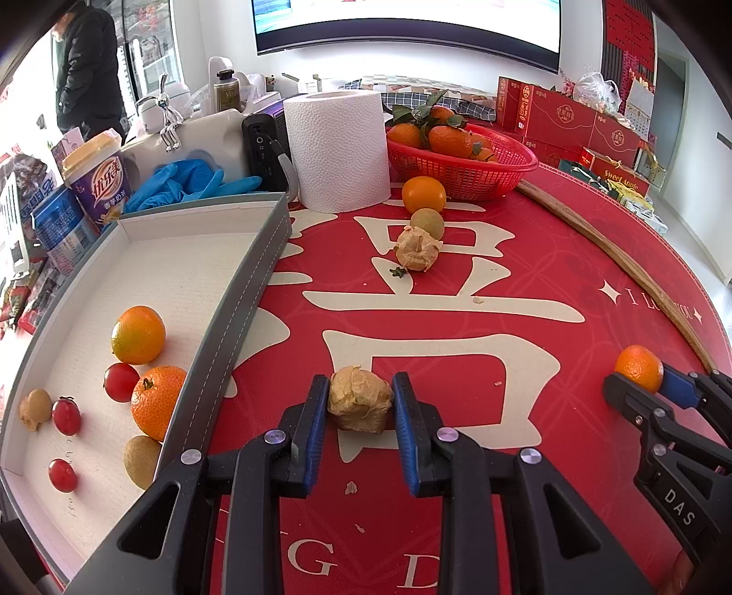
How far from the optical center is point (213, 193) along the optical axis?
0.676 feet

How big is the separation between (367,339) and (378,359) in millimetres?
14

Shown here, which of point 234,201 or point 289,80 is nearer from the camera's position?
point 234,201

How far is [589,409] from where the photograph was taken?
0.357ft

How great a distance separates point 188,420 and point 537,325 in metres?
0.190

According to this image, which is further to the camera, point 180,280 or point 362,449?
point 180,280

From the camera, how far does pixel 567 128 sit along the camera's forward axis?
856 mm

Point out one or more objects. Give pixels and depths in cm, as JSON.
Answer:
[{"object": "husked fruit", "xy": [359, 401], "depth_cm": 10.0}, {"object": "tray", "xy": [238, 293], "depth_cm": 13.6}, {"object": "red cloth", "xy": [503, 284], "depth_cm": 16.9}]

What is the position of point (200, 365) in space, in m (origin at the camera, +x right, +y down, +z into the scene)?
(-0.067, 0.022, 0.105)

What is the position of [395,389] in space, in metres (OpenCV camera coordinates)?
(0.014, 0.030, 0.106)

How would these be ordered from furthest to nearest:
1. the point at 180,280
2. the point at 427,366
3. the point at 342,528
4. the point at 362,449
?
the point at 180,280
the point at 427,366
the point at 362,449
the point at 342,528

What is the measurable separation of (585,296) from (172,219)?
1.151 ft

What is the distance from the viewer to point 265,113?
0.196m

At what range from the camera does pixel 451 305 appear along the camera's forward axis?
159 mm

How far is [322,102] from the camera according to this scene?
6.09 inches

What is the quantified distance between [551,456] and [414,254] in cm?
13.5

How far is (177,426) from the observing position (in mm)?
87

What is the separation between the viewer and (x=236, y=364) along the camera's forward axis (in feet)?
0.460
